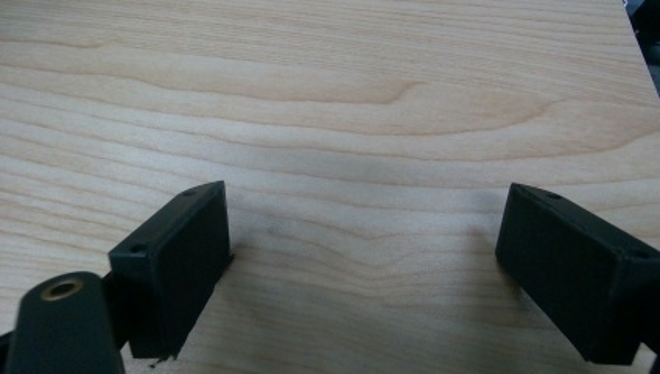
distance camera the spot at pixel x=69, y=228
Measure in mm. 105 mm
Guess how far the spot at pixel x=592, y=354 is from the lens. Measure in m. 0.063 m
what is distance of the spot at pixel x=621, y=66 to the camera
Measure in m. 0.136 m
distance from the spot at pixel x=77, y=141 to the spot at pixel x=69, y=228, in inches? 1.4 in
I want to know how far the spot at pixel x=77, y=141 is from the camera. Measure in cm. 12.0 cm
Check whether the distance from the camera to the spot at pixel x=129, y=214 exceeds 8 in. No
